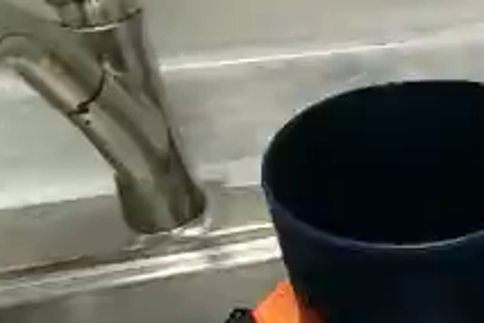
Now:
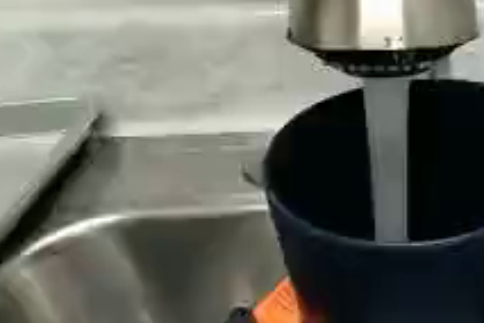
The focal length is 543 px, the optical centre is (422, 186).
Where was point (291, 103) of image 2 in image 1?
[37, 175]
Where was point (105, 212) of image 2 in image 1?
out of view
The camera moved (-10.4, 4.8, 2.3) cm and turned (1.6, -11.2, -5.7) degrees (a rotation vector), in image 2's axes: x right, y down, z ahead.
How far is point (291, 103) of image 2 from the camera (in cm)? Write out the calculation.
In image 1: (37, 175)
Lens distortion: small
With the camera's turn undone = (37, 175) rotated by (-1.6, 11.2, 5.7) degrees = (181, 161)
Parallax in x = 181 − 291 = -110 px
Pixels from centre = 181 − 422 = -241 px
Depth = (focal length × move right − pixels from centre × move ahead) / parallax = (543 × (-10.4) − (-241) × 2.3) / (-110) = (-5647.2 − (-554.3)) / (-110) = -5092.9 / (-110) = 46.3 cm
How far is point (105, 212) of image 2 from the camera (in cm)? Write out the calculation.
In image 1: out of view, so can't triangulate
Depth ≈ 35.9 cm
